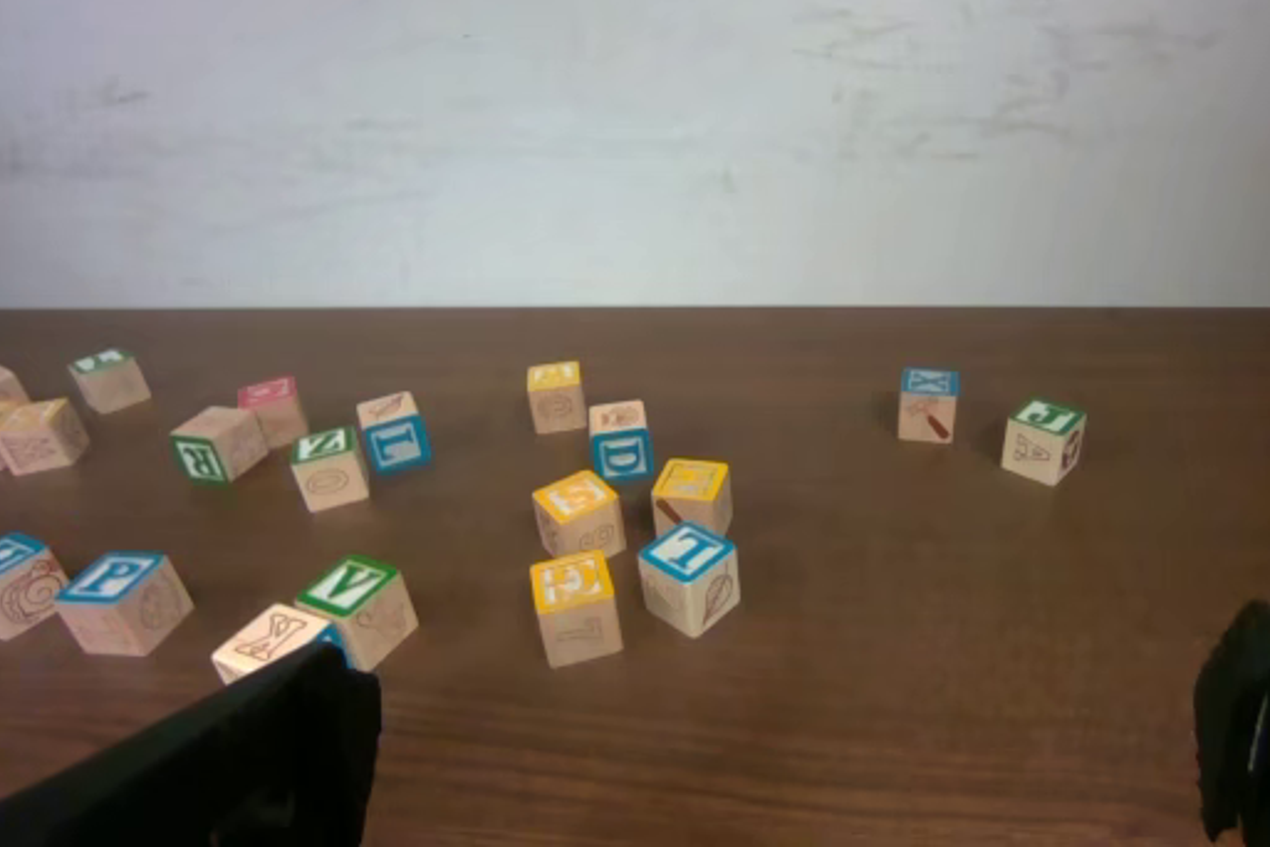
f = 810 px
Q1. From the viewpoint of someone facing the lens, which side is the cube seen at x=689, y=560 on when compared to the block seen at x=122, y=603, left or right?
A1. left

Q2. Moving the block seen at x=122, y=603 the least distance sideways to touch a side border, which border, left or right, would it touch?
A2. left

